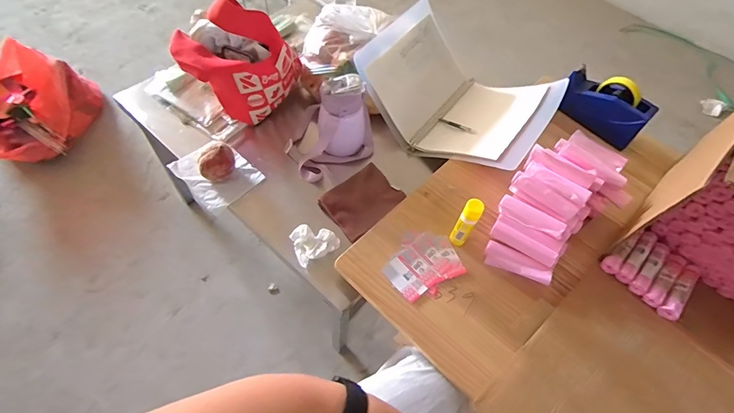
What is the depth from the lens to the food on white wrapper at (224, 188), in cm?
87.4
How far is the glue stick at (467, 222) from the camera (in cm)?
72.9
